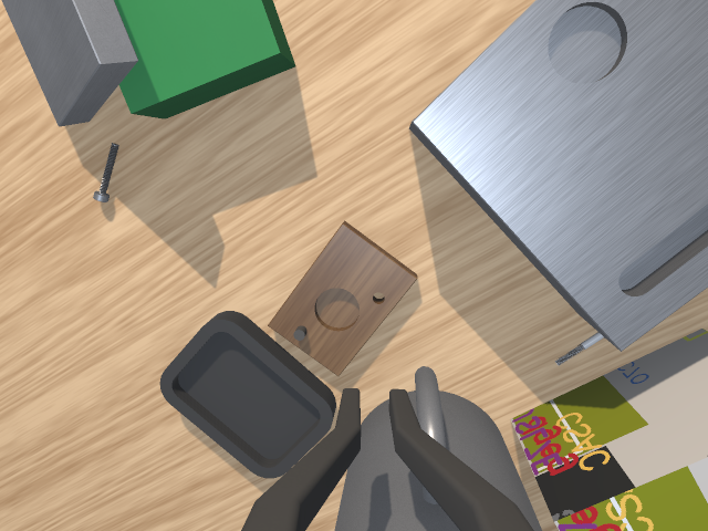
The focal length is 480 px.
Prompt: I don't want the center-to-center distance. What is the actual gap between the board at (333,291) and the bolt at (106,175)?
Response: 0.111 meters

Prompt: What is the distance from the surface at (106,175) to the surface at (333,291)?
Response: 0.137 meters

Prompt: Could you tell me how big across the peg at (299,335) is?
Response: 0.006 meters

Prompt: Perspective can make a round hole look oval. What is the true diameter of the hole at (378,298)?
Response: 0.006 meters

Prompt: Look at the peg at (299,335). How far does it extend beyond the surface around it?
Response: 0.007 meters

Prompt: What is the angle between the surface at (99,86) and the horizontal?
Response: 90°

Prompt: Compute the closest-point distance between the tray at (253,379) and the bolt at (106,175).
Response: 0.085 meters

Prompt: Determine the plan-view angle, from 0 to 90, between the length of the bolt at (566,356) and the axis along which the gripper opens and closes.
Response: 41°

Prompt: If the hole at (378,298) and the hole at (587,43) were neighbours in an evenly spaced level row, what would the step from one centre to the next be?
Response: 0.140 meters

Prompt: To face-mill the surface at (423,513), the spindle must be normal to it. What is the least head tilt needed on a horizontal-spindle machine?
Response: 1°

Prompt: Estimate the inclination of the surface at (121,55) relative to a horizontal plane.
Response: 51°

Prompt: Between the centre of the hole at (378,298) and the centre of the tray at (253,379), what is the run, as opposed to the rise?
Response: 0.096 meters

